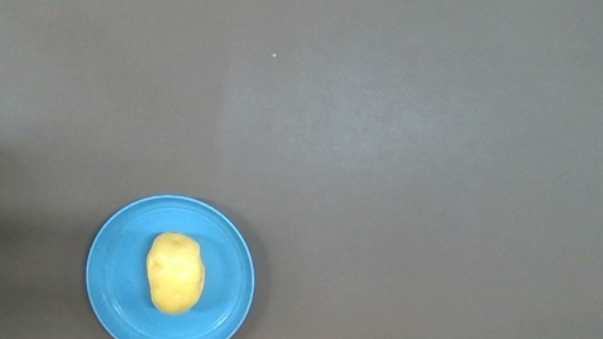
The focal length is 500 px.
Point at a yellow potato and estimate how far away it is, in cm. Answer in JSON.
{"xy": [174, 261], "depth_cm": 55.1}
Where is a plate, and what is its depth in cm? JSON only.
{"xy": [157, 334], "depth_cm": 61.2}
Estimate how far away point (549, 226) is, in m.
0.589
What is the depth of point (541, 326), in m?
0.607
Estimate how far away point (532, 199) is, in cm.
58.4
